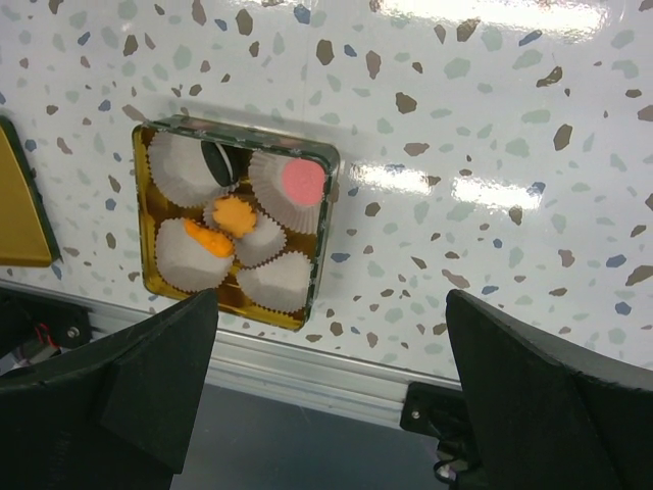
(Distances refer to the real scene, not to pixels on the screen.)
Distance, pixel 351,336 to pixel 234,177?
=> approx 8.4 inches
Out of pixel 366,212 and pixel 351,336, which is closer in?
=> Pixel 366,212 is closer.
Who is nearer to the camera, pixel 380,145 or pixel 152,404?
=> Pixel 152,404 is closer to the camera.
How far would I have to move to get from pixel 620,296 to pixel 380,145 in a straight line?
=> 10.3 inches or so.
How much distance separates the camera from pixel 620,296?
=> Roughly 14.4 inches.
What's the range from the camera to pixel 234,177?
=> It's roughly 13.9 inches from the lens.
